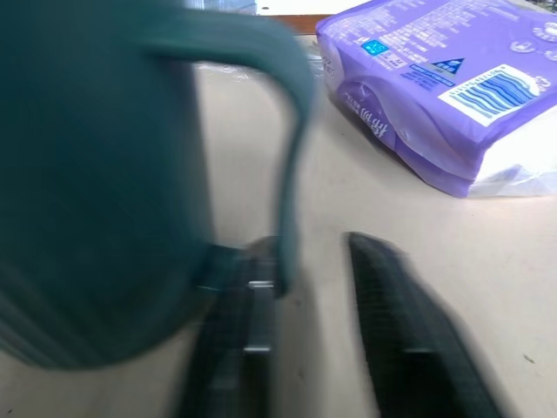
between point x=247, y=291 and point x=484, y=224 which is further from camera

point x=484, y=224

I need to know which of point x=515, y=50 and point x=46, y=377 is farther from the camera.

point x=515, y=50

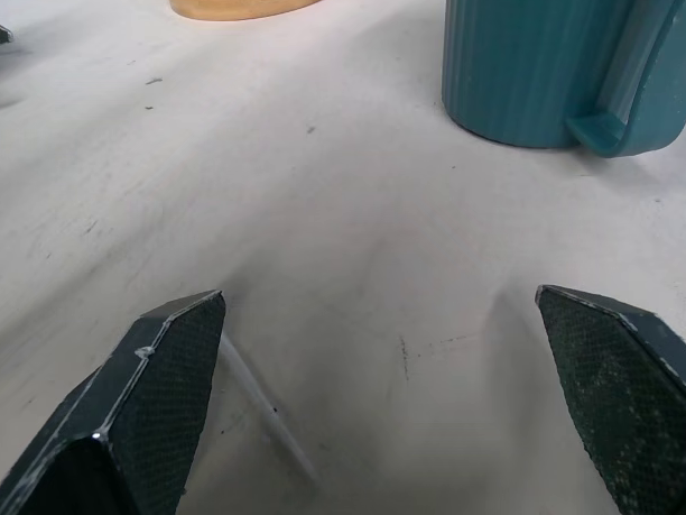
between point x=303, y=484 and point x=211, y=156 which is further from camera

point x=211, y=156

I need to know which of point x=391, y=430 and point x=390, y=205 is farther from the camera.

point x=390, y=205

